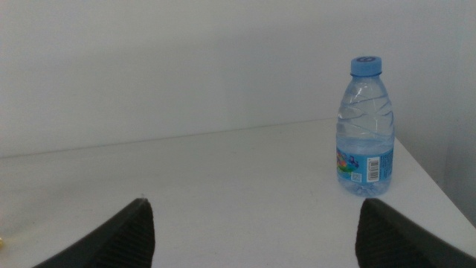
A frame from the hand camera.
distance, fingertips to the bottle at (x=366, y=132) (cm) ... 29.6
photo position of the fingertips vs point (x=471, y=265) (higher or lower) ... higher
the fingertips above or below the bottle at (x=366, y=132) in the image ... below
